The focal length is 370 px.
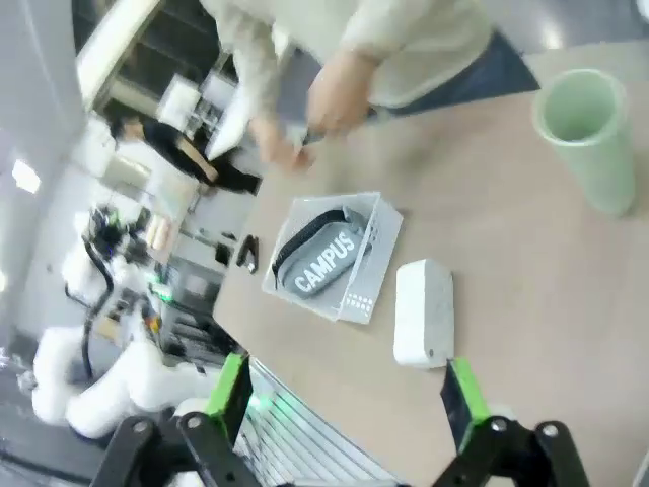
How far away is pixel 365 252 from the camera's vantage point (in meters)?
0.567

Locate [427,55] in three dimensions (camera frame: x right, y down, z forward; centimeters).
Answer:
(19.9, -36.3, 58.7)

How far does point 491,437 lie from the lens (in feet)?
0.271

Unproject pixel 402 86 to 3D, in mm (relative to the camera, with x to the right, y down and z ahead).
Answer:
(168, -336, 676)

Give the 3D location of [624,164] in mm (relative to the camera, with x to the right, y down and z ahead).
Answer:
(275, -81, 243)

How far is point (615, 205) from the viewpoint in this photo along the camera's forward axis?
0.290 metres

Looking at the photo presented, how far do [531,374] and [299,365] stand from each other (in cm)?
57.0

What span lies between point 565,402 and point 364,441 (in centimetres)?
34.8

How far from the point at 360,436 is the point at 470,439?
0.549 meters

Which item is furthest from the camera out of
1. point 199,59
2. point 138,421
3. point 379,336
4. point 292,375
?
point 199,59

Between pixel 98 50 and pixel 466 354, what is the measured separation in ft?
18.233

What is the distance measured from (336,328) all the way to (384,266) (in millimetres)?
201

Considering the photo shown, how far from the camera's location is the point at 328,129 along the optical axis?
0.511 metres

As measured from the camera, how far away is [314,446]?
74.1cm

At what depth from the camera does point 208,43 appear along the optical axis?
14.807 feet

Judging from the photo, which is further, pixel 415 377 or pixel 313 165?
pixel 313 165

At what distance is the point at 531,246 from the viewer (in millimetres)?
397

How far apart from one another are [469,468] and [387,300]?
546mm

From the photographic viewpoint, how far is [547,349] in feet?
1.121

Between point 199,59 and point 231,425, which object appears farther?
point 199,59

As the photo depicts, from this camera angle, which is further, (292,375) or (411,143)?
(292,375)

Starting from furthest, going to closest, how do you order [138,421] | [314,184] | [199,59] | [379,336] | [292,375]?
[199,59]
[314,184]
[292,375]
[379,336]
[138,421]

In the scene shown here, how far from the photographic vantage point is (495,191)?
0.468 metres
